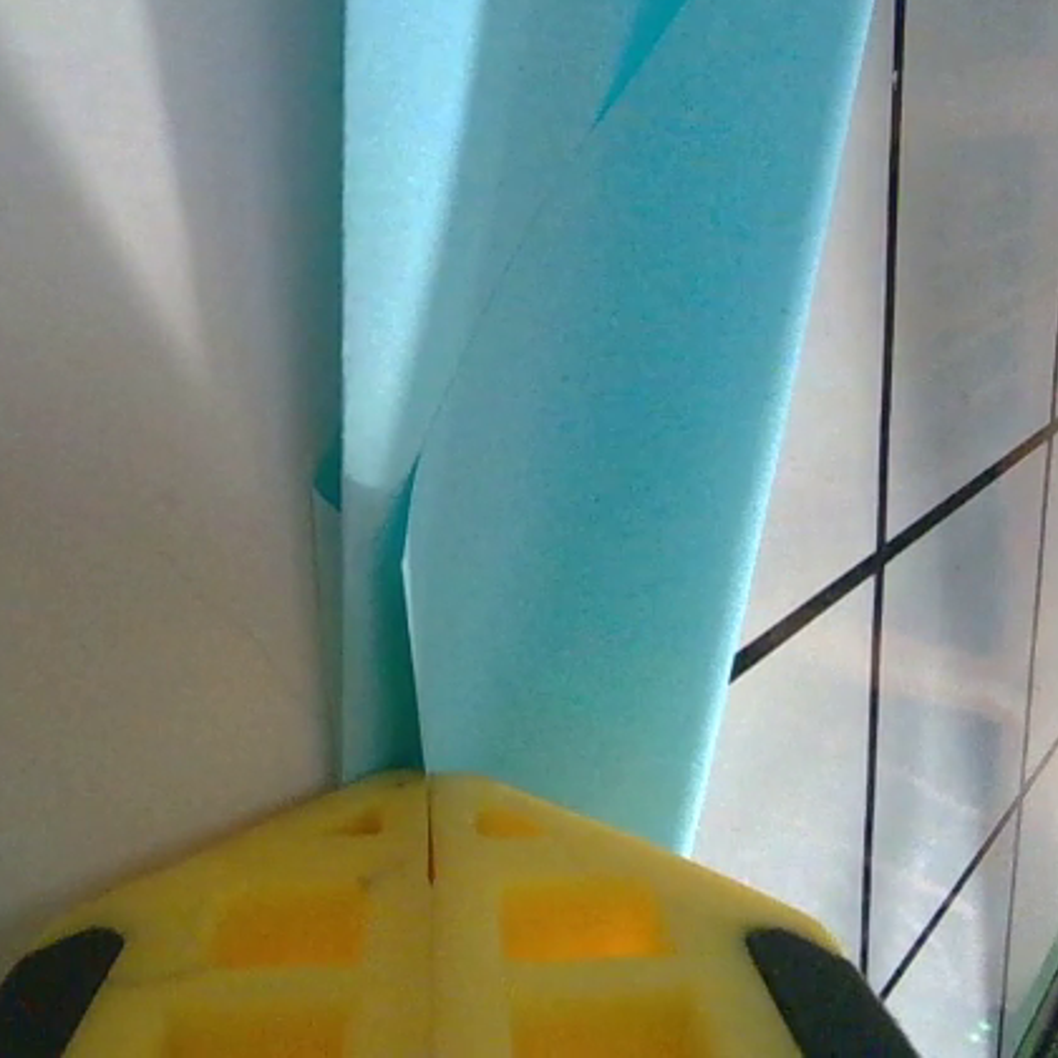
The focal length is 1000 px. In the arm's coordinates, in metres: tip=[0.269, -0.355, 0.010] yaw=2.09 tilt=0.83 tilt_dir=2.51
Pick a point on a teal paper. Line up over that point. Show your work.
Teal paper: at (600, 56)
Where the gripper would land: (400, 812)
Offset right in the image ≈ 0.017 m
Offset up in the image ≈ 0.070 m
Image right, in the arm's axes = (cos(yaw), sin(yaw)) = (cos(2.09), sin(2.09)) = (-0.496, 0.868)
Image up, in the arm's axes = (-sin(yaw), cos(yaw)) = (-0.868, -0.496)
Move = offset right * image right + offset up * image up = 0.017 * (-0.496, 0.868) + 0.070 * (-0.868, -0.496) = (-0.069, -0.020) m
New position = tip + move = (0.269, -0.355) + (-0.069, -0.020) = (0.200, -0.375) m
Length of the move = sqrt((-0.069)^2 + (-0.020)^2) = 0.072 m
Lined up already (within 0.02 m)? 0.072 >= 0.02, so no
